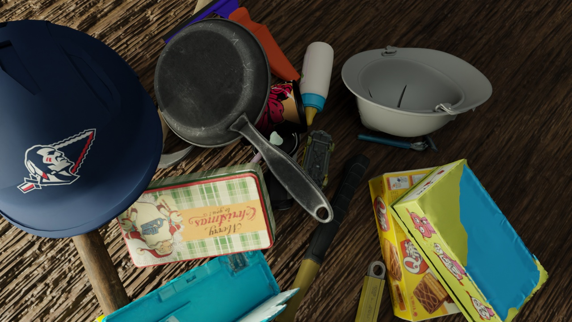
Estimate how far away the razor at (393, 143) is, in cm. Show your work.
Edge pixels: (358, 139), (434, 143)
Actual size across the view: about 13.5 cm
Size in the image = sqrt((434 - 358)^2 + (143 - 139)^2) = 76 px
Focal length: about 410 px
Depth = focal length * actual size / size in the image = 410 * 13.5 / 76 = 72.8 cm
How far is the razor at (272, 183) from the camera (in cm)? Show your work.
Edge pixels: (285, 136), (277, 210)
Actual size across the view: about 11.9 cm
Size in the image = sqrt((285 - 277)^2 + (210 - 136)^2) = 74 px
Depth = focal length * actual size / size in the image = 410 * 11.9 / 74 = 65.9 cm
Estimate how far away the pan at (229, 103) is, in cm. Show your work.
Edge pixels: (230, 20), (317, 220)
Actual size across the view: about 30.7 cm
Size in the image = sqrt((317 - 230)^2 + (220 - 20)^2) = 218 px
Depth = focal length * actual size / size in the image = 410 * 30.7 / 218 = 57.7 cm
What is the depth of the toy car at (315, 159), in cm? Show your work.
Edge pixels: (326, 132), (316, 184)
Actual size across the view: about 8.8 cm
Size in the image = sqrt((326 - 316)^2 + (184 - 132)^2) = 53 px
Depth = focal length * actual size / size in the image = 410 * 8.8 / 53 = 68.1 cm
